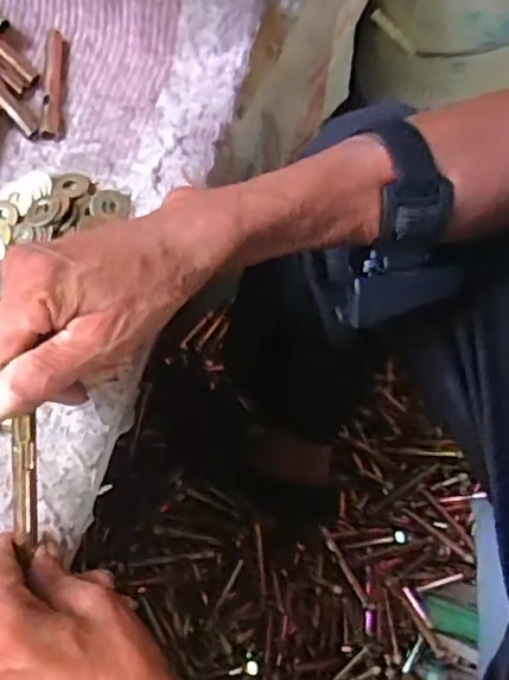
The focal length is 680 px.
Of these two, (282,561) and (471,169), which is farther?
(282,561)

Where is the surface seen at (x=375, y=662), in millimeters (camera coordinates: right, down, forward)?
(141, 392, 806)

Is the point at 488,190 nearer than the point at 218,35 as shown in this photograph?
Yes

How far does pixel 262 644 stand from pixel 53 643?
22.62 inches

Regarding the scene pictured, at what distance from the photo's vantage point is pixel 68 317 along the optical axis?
0.306 metres

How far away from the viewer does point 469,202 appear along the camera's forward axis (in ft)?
1.297

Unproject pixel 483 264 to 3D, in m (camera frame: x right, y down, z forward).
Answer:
(0.138, -0.043, 0.460)

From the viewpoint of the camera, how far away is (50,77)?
480mm

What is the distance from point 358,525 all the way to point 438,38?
662mm

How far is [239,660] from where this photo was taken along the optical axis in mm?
748

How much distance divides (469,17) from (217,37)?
1.903ft

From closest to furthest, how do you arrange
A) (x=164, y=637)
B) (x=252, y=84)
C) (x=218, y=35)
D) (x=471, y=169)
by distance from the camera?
(x=471, y=169), (x=218, y=35), (x=252, y=84), (x=164, y=637)

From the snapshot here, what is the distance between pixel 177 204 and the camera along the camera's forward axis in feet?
1.161

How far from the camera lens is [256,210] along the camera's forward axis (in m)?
0.355

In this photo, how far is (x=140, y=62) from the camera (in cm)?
49.8

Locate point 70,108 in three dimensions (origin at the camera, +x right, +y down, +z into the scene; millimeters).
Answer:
(-132, -158, 479)

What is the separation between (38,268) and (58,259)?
10mm

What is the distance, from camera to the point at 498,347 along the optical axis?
49.2 centimetres

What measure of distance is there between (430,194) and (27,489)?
0.841ft

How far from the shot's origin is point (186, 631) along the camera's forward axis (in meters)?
0.736

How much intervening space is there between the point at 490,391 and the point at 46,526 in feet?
1.032

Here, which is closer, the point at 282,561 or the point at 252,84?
the point at 252,84

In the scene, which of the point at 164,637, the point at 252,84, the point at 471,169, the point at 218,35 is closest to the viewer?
the point at 471,169
